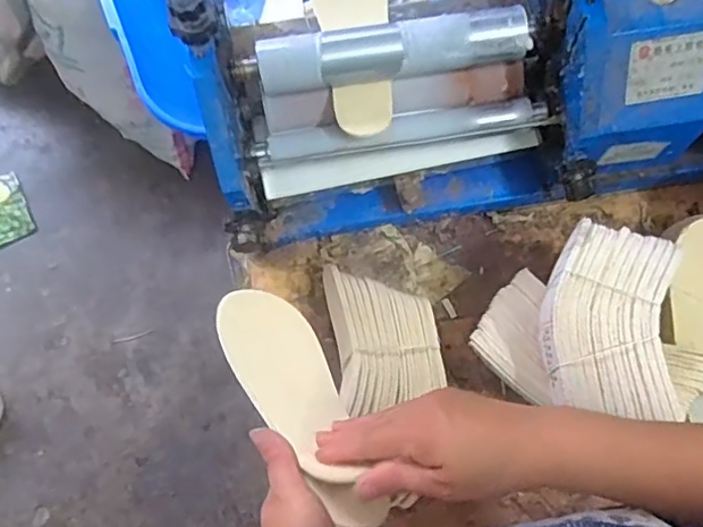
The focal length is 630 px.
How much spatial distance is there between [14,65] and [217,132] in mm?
1317

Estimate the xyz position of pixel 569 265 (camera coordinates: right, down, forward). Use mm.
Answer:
(202, 3, 569)

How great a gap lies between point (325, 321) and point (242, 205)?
0.590 feet

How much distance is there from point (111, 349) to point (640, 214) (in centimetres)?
116.1

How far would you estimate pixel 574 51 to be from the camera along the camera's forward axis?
580 mm

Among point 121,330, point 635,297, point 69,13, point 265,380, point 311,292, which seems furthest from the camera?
point 121,330

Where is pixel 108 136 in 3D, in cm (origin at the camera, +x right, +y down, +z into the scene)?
(-58.4, -30.3, 158.9)

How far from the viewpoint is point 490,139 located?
0.674 meters

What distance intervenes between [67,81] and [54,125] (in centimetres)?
24.5

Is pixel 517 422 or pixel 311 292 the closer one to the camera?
pixel 517 422

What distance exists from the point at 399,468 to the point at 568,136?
1.296ft

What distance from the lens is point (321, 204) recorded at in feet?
2.376

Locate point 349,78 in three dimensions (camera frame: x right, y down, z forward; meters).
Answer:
(0.000, -0.176, 0.618)

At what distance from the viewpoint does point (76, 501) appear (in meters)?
1.377

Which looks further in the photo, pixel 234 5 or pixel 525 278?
pixel 234 5

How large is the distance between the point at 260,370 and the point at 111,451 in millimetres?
1046

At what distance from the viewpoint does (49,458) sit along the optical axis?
1398 millimetres

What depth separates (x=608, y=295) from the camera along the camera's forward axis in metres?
0.558

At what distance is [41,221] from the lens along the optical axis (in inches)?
62.05

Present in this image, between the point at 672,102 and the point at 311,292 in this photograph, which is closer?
the point at 672,102

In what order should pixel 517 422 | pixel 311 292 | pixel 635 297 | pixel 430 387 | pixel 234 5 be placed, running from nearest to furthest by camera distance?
pixel 517 422
pixel 635 297
pixel 430 387
pixel 311 292
pixel 234 5

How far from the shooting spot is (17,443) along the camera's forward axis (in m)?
1.401

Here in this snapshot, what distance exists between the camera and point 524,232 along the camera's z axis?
743 mm
